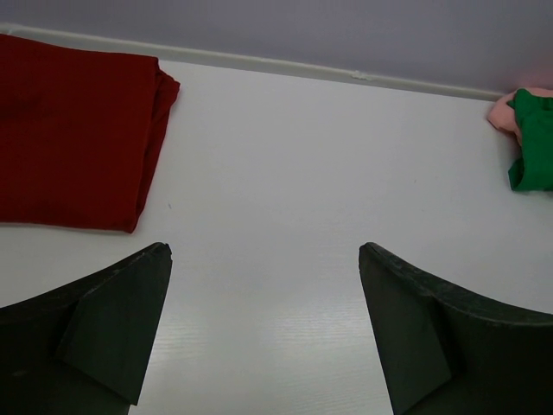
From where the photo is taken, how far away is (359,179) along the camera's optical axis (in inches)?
19.62

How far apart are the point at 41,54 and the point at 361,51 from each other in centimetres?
47.0

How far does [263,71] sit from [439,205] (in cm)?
35.2

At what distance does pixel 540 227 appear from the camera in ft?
1.80

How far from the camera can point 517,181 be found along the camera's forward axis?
0.57m

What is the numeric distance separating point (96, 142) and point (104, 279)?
13.27 inches

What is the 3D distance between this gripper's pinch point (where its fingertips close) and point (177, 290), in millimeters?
254

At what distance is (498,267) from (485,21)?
0.39 metres

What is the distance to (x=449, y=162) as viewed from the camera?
1.842ft

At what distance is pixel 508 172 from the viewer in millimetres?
587

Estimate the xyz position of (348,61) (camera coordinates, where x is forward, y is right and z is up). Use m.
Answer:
(0.592, 0.123, 0.265)

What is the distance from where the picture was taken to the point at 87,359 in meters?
0.09

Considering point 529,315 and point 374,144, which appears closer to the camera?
point 529,315

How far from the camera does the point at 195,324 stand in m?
0.36

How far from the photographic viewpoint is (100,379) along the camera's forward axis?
0.300 feet

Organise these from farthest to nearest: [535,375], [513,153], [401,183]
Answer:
[513,153] → [401,183] → [535,375]

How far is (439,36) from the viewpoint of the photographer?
56.0cm

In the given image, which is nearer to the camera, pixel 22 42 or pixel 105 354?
pixel 105 354

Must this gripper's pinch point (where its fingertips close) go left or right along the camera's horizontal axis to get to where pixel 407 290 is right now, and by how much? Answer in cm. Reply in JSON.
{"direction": "right", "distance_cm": 4.3}

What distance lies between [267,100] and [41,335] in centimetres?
49.3

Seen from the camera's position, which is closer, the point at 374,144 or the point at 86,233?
the point at 86,233

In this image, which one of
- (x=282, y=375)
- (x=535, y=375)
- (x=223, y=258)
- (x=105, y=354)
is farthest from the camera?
(x=223, y=258)

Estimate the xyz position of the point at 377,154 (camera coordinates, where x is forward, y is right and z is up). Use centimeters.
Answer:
(52.8, 15.4, 9.1)

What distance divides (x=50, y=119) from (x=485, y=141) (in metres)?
0.67

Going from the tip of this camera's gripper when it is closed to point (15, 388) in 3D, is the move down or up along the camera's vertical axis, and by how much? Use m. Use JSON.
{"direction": "down", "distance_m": 0.018}

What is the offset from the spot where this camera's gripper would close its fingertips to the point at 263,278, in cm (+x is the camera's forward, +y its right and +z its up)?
(25.0, -1.3, -6.2)

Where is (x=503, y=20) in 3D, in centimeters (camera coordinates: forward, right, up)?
(54.3, 36.4, 31.2)
